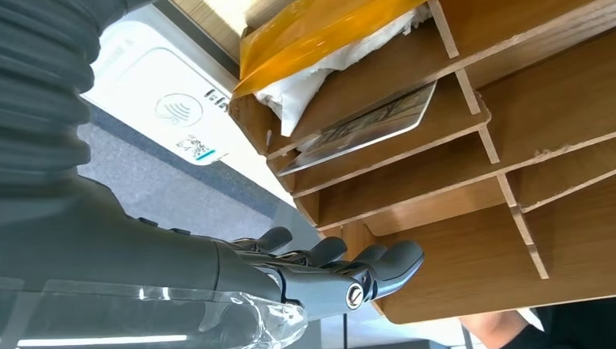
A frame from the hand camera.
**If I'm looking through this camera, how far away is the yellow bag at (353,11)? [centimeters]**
13.3 centimeters

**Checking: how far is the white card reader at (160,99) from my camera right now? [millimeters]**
210 millimeters

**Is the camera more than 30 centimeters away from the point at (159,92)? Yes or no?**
No

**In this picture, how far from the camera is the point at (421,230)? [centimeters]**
23.0 centimeters

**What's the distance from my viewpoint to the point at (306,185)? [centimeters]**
17.8 centimeters

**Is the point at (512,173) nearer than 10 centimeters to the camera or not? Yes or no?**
No

